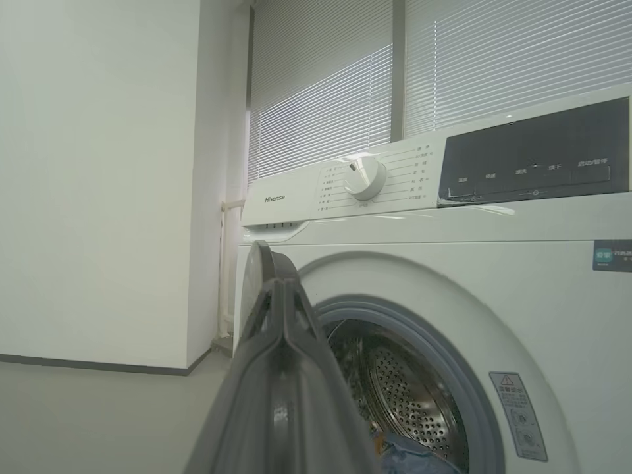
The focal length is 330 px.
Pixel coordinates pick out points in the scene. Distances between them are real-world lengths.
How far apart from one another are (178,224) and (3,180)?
95.9 cm

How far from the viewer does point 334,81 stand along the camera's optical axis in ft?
5.294

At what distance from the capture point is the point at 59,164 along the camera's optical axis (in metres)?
1.484

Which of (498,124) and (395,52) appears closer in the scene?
(498,124)

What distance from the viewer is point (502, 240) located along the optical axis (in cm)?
33.3

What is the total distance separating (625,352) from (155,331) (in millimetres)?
1646

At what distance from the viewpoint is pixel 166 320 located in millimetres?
1468

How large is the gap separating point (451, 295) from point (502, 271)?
0.207ft

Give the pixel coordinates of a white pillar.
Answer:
(50, 184)

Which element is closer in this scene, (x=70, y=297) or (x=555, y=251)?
(x=555, y=251)

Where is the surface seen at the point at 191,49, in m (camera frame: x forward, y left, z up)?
(1.487, 0.578, 0.871)

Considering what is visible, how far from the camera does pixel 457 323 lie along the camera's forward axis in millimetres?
371

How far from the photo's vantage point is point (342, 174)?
1.612ft

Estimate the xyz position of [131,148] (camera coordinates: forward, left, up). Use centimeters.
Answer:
(150.0, 89.7, 43.5)

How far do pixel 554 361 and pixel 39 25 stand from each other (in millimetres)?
2161

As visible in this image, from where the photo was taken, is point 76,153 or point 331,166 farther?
point 76,153

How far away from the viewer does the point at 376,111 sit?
1.461 metres

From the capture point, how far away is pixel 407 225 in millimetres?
403
